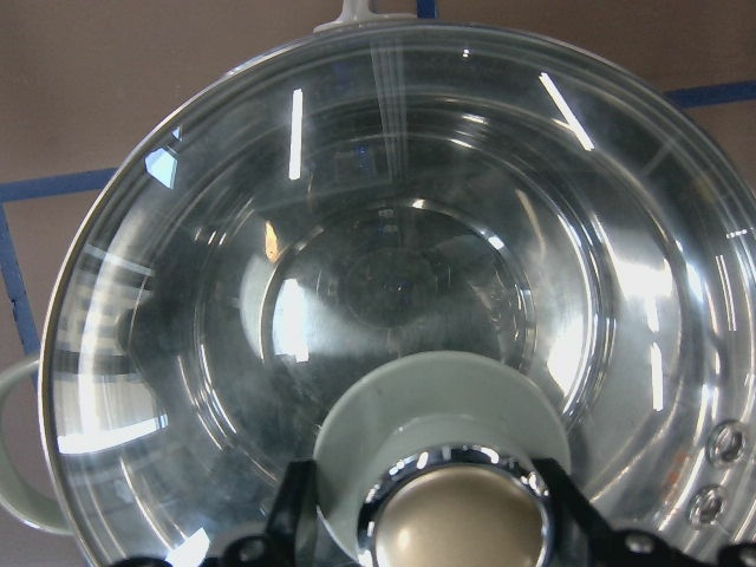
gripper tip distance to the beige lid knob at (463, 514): 0.04 meters
